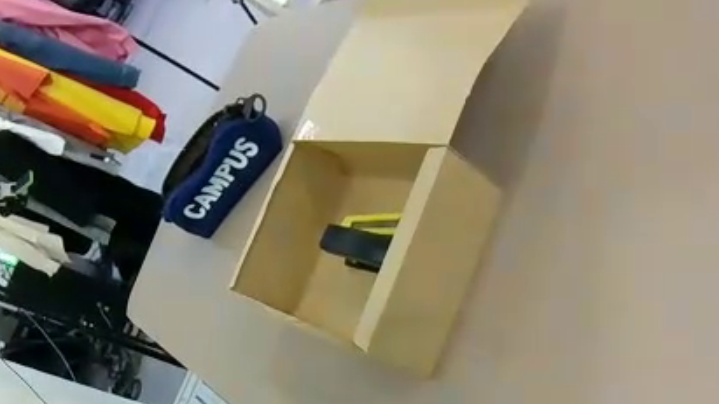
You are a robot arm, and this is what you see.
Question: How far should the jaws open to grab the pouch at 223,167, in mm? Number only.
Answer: 114

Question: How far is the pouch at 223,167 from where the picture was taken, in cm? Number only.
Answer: 87.5

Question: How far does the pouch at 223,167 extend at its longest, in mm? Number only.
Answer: 214

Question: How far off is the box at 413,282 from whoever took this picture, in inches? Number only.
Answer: 19.8

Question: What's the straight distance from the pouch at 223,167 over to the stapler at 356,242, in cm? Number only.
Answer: 32.4

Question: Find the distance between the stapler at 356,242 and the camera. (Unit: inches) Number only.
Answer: 24.3

